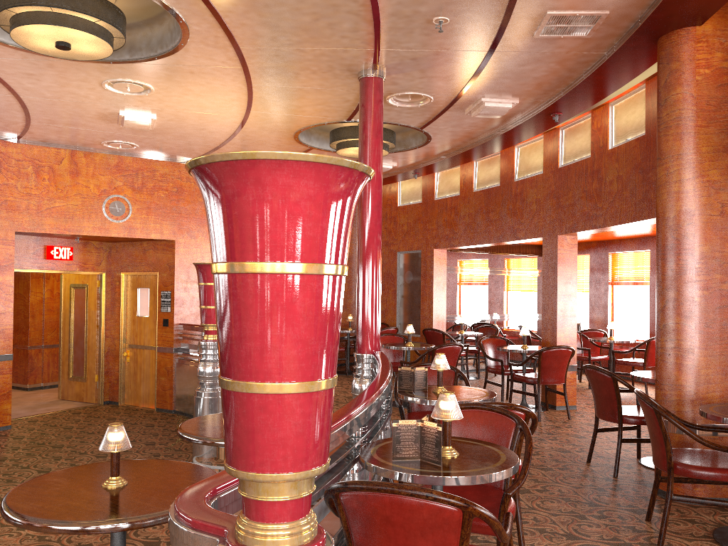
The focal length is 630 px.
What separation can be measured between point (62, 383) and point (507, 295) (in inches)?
296

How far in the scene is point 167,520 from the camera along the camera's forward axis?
2.29m

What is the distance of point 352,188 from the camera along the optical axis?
4.09 ft

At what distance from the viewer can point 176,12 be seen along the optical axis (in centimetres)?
417

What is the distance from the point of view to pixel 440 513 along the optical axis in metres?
1.82

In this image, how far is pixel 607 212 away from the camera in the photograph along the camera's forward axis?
6438mm

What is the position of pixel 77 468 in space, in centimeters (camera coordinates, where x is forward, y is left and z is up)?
(282, 128, -84)

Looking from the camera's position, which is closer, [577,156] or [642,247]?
[577,156]

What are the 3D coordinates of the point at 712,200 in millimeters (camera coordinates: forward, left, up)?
(4152, -2292, 533)

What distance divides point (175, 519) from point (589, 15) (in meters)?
4.02

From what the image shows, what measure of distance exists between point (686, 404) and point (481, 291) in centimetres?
674

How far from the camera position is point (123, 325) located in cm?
948

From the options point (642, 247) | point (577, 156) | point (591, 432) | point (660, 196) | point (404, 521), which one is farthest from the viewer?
point (642, 247)

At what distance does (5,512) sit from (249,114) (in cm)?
501

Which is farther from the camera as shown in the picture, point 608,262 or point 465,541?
point 608,262

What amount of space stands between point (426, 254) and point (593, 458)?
215 inches

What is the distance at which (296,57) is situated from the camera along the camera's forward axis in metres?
4.98

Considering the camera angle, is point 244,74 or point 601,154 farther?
point 601,154

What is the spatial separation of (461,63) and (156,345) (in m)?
6.12

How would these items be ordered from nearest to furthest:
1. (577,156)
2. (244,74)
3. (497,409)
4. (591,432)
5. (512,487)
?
(512,487) → (497,409) → (244,74) → (591,432) → (577,156)

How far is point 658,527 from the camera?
3710 mm

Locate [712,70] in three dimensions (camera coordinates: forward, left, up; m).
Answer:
(4.16, -2.30, 1.39)

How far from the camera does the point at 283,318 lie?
3.89ft
